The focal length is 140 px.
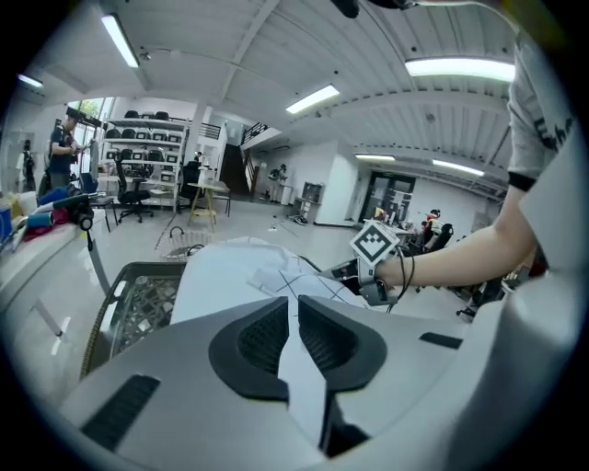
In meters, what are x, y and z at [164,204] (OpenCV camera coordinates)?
(-2.766, -0.565, 2.349)

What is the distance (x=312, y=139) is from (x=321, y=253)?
165.97 inches

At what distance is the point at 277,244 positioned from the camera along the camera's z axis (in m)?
2.385

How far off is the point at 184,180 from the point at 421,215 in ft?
23.579

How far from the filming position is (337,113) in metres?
2.310

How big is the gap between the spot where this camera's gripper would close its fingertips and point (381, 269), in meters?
0.217

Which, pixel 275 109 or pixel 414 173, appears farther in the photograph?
pixel 414 173

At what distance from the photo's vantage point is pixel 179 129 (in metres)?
2.153

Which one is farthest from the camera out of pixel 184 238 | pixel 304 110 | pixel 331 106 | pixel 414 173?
pixel 414 173

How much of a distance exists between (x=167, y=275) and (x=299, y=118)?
437.5 cm

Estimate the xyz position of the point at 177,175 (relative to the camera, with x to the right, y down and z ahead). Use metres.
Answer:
(-2.417, -1.168, 2.310)

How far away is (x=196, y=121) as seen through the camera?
8.010 feet

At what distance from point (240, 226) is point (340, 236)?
2787mm

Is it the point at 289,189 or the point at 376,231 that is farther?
the point at 289,189

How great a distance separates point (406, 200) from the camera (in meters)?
4.315

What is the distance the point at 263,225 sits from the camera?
3.179 m

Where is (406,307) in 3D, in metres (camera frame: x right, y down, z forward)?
(1.458, 0.989, 1.353)

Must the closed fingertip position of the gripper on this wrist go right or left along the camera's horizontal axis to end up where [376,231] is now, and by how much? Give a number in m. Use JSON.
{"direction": "right", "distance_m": 0.149}

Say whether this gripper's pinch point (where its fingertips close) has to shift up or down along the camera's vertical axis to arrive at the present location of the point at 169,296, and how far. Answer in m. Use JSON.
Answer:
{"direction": "down", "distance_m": 0.098}

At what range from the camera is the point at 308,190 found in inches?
188.71

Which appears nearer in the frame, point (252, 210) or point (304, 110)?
point (304, 110)

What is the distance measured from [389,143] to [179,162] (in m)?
5.276

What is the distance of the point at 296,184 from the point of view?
5.339m

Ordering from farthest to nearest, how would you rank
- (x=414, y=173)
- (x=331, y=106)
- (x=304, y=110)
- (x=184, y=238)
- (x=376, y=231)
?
(x=414, y=173) > (x=304, y=110) > (x=331, y=106) > (x=184, y=238) > (x=376, y=231)

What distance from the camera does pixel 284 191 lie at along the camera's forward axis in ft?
17.485

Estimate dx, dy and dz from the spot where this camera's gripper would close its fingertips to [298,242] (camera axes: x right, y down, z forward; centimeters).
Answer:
(11.3, 17.5, 261.2)

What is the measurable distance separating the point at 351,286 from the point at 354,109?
3.118m
